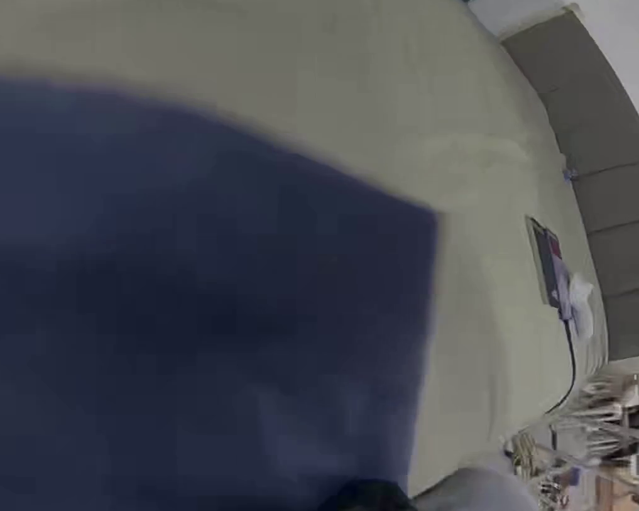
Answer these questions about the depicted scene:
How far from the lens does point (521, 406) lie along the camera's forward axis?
296mm

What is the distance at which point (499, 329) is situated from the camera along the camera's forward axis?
0.29 meters

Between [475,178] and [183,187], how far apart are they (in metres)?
0.31

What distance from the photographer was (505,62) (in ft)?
2.66

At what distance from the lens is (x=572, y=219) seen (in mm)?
688

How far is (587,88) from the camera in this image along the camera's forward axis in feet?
2.56

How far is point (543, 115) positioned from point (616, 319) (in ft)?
1.92

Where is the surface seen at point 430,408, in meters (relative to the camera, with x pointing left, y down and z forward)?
(-0.066, 0.091, 0.193)

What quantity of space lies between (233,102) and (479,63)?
588 mm

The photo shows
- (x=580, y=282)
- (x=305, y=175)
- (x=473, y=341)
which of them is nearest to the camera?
(x=305, y=175)

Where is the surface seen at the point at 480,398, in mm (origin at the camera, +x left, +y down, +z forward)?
(-124, 108, 239)

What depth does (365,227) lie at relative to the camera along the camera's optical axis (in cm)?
19.5

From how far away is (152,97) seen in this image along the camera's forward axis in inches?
5.06

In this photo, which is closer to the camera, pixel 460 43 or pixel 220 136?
pixel 220 136

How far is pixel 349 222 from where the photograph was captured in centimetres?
18.7

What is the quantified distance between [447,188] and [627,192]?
762mm

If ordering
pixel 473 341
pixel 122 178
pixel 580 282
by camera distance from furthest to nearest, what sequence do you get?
pixel 580 282 > pixel 473 341 > pixel 122 178

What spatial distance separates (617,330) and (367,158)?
81.8 cm

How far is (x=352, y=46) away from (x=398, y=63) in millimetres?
69

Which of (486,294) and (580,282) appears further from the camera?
(580,282)

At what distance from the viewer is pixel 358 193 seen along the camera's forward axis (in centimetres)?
20.1

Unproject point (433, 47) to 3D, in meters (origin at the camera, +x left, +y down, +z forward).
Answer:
(-0.130, -0.273, 0.399)

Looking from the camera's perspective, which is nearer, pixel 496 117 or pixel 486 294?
pixel 486 294
